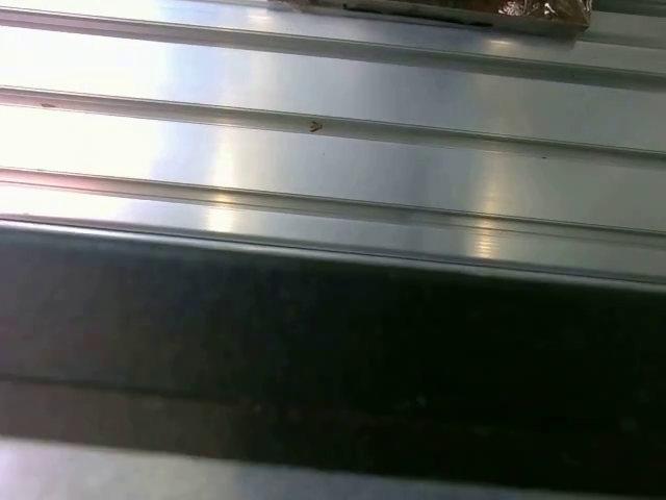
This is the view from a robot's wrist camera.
Quick one: depth of the ribbed metal table near (333, 104)? Approximately 203mm.
Estimate the distance between the camera and the spot at pixel (201, 38). Approximately 205mm.
The spot at pixel (491, 170) is how far from the camera? Approximately 200mm.
